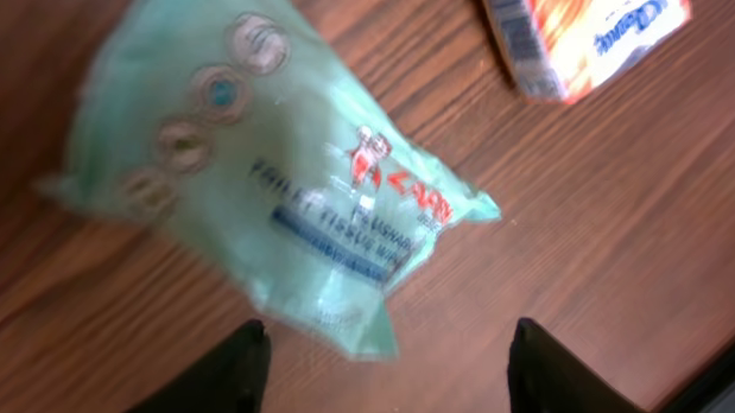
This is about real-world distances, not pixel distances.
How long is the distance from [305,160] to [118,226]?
6.6cm

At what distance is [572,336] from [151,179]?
0.231m

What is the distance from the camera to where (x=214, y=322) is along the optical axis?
14.2cm

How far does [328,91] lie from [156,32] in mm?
43

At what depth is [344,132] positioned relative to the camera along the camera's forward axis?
10.5 centimetres

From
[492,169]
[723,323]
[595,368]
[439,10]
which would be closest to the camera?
[439,10]

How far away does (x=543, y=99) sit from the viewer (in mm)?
131

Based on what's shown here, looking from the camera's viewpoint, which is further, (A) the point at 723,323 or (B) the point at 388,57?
(A) the point at 723,323

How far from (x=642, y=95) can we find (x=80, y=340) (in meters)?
0.241

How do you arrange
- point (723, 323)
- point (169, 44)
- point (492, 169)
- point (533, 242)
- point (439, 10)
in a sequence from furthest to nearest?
point (723, 323)
point (533, 242)
point (492, 169)
point (439, 10)
point (169, 44)

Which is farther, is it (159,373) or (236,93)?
(159,373)

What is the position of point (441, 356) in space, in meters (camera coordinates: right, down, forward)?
(0.037, 0.075, 0.192)

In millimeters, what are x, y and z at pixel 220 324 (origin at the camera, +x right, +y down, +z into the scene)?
(-55, 44, 143)

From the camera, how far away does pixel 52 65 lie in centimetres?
9.8

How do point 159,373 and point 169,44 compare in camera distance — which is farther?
point 159,373

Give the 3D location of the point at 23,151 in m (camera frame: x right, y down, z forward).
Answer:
(-0.092, -0.015, 0.103)

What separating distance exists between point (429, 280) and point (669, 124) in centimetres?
13.7

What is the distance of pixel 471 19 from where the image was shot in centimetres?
12.9

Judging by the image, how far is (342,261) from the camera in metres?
0.107

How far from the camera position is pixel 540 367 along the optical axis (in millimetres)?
74

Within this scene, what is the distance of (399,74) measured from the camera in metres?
0.128

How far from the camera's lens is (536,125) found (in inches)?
6.11

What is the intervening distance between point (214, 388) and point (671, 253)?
0.259 m
